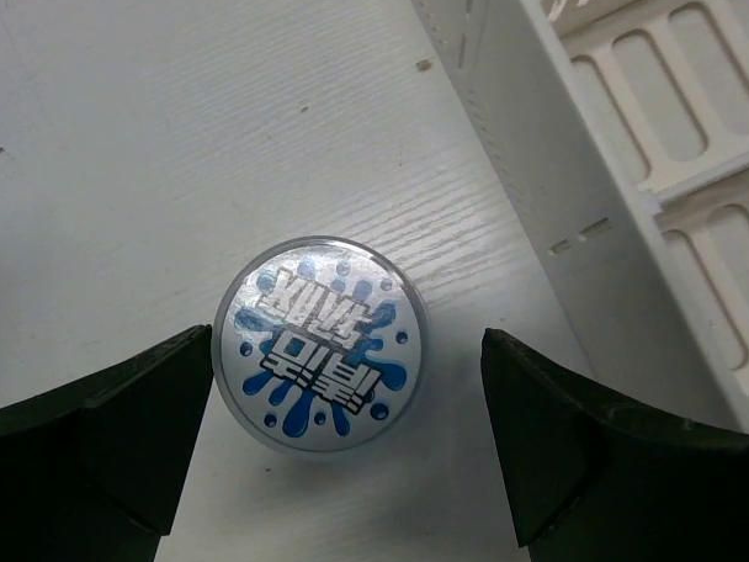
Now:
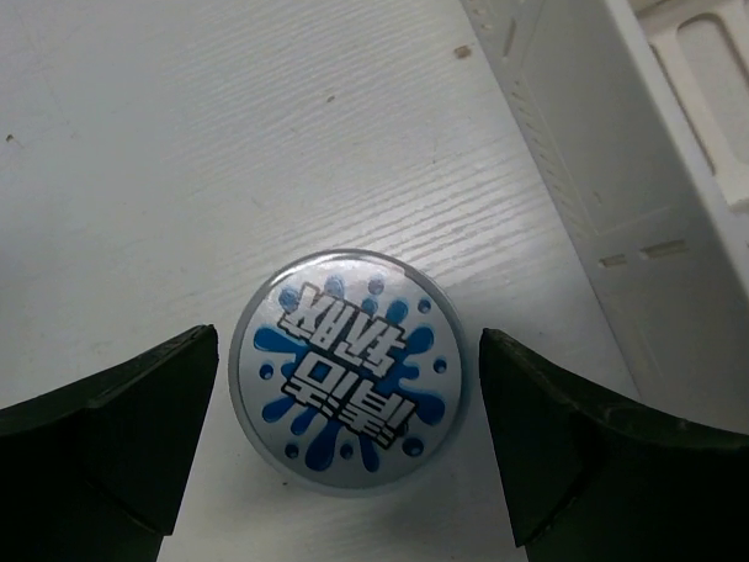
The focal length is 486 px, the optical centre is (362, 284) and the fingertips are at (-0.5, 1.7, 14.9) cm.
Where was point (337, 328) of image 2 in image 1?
[309, 307]
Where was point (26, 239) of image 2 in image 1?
[16, 246]
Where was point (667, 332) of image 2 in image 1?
[606, 307]
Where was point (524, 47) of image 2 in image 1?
[474, 59]
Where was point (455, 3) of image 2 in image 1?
[415, 21]
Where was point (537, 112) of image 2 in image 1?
[489, 117]
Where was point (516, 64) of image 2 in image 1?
[469, 75]
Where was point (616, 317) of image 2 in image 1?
[568, 300]
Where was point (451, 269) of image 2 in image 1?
[419, 262]
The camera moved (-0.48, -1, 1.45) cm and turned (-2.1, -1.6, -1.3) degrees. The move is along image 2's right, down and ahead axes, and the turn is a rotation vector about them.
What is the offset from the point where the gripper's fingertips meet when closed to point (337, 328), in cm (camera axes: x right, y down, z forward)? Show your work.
Same point in image 1: (309, 307)
Lens distortion: small
With the camera's turn undone = (309, 307) rotated by (2.1, 1.6, 1.3) degrees = (322, 288)
Parallax in y = 288 - 328 = -40 px
Pixels from centre = 288 - 284 = 4 px
Depth = (focal length * move down - pixels from centre * move ahead) / parallax = (486 * (-1) - 4 * 1.45) / (-40) = (-486 - 5.8) / (-40) = -491.8 / (-40) = 12.3 cm
Right of the camera = (x - centre x) * depth / focal length = (337 - 362) * 12.3 / 486 = -0.6 cm
Down from the camera = (y - centre y) * depth / focal length = (328 - 284) * 12.3 / 486 = 1.1 cm
From the fingertips = (right, down, depth) - fingertips = (-0.6, 1.1, 12.3) - (-0.5, 1.7, 14.9) = (-0.1, -0.6, -2.6) cm
Between the fingers? no
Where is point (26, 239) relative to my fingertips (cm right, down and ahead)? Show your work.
Same point in image 1: (16, 246)
Lens distortion: small
With the camera's turn undone = (16, 246) rotated by (2.1, 1.6, 1.3) degrees = (36, 221)
Parallax in y = 221 - 239 = -18 px
Pixels from centre = 221 - 284 = -63 px
Depth = (focal length * move down - pixels from centre * move ahead) / parallax = (486 * (-1) - (-63) * 1.45) / (-18) = (-486 - (-91.35)) / (-18) = -394.65 / (-18) = 21.9 cm
Right of the camera ≈ -15.4 cm
Down from the camera ≈ -2.0 cm
From the fingertips = (right, down, depth) - fingertips = (-15.4, -2.0, 21.9) - (-0.5, 1.7, 14.9) = (-14.9, -3.7, 7.0) cm
Between the fingers? no
